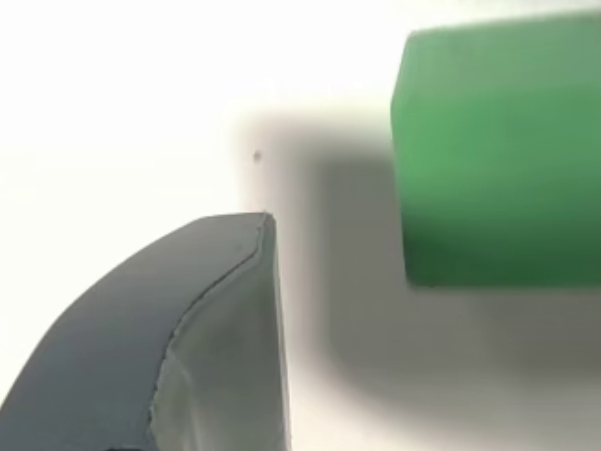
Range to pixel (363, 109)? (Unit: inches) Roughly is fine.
About 7in
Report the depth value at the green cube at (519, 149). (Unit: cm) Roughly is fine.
About 12cm
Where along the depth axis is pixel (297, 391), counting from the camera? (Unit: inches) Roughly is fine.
About 9in
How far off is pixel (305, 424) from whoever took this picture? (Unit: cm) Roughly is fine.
About 23cm
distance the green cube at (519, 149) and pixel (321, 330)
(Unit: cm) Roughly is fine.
About 10cm
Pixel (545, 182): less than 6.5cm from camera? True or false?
False
